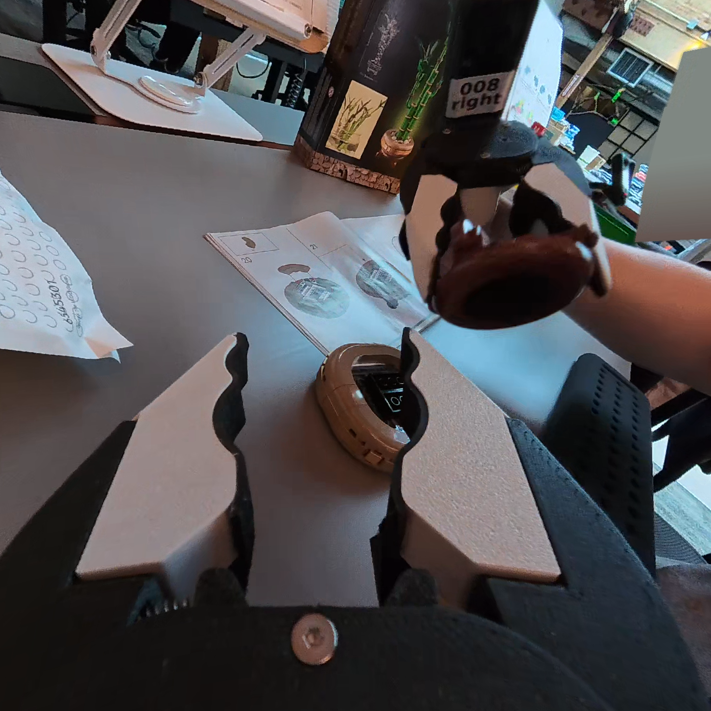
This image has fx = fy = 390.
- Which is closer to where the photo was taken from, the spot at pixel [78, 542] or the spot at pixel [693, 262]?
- the spot at pixel [78, 542]
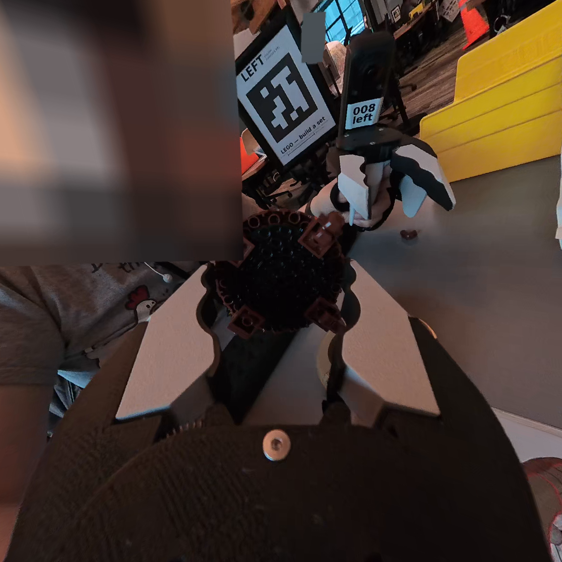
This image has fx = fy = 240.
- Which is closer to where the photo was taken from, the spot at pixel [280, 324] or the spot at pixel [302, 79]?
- the spot at pixel [280, 324]
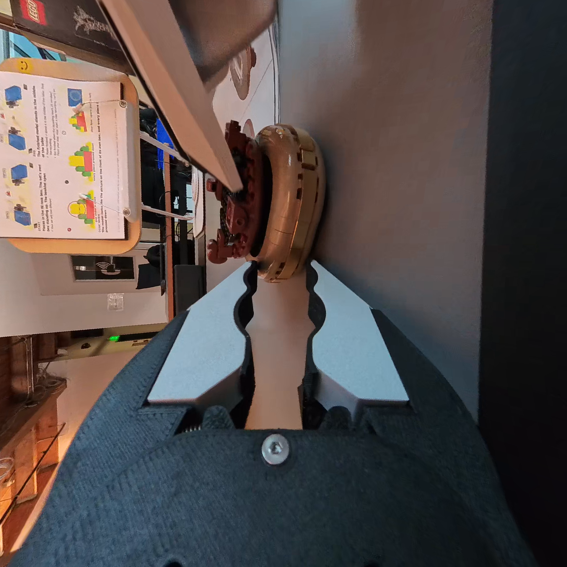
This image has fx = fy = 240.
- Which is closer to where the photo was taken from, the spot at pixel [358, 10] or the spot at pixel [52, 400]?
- the spot at pixel [358, 10]
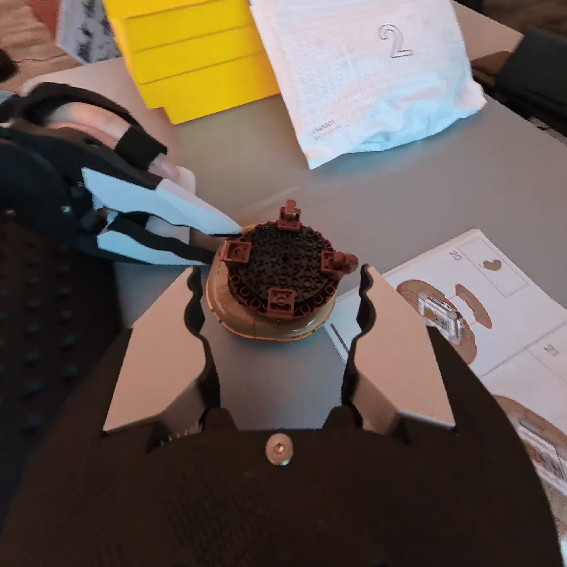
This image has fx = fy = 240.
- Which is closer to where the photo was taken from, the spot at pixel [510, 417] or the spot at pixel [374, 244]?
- the spot at pixel [510, 417]
